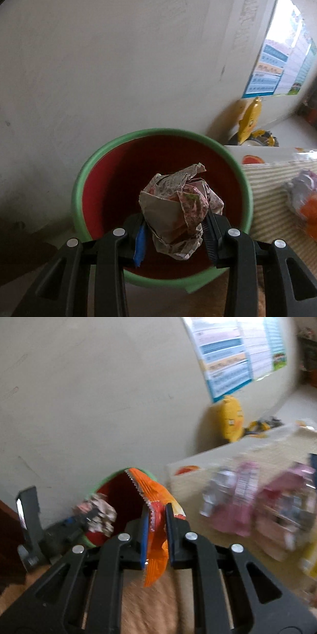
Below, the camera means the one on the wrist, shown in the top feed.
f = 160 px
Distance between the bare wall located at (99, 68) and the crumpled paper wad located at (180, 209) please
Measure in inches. 11.7 in
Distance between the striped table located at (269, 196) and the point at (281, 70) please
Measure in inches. 32.0 in
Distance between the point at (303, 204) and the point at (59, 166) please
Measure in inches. 21.4 in
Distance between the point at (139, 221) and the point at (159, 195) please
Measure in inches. 0.8 in
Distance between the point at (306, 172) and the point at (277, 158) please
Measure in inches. 3.8 in
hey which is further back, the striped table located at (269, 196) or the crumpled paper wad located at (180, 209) the striped table
